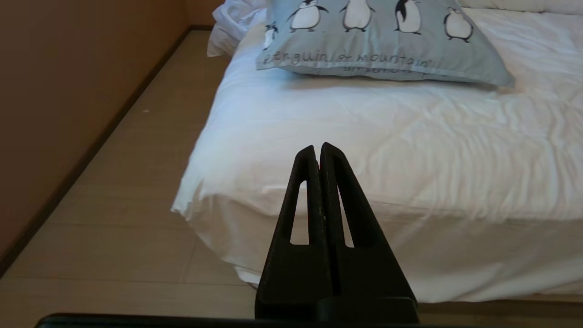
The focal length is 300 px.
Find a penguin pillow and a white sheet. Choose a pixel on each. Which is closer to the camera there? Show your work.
Penguin pillow: pixel (401, 40), depth ≈ 64.3 cm
White sheet: pixel (464, 151), depth ≈ 52.8 cm
Compare the depths: 52.8 < 64.3
Closer to the camera: white sheet
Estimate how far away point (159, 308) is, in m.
0.875
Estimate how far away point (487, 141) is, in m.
0.549
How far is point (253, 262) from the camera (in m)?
0.587
